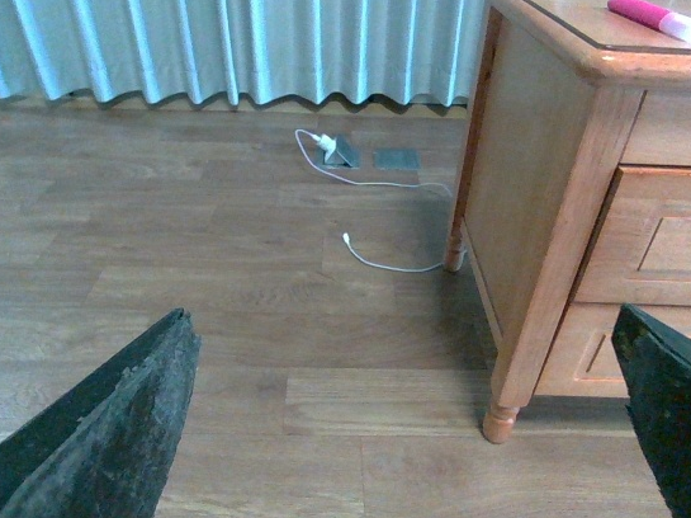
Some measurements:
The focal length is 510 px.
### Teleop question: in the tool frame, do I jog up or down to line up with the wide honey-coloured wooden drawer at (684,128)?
down

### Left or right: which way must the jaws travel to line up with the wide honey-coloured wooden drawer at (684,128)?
right

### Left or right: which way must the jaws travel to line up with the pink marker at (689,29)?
right

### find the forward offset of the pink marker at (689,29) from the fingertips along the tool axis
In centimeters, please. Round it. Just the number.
33

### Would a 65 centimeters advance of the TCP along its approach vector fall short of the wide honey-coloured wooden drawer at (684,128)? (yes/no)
no

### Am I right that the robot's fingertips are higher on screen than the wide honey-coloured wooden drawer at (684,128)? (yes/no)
no

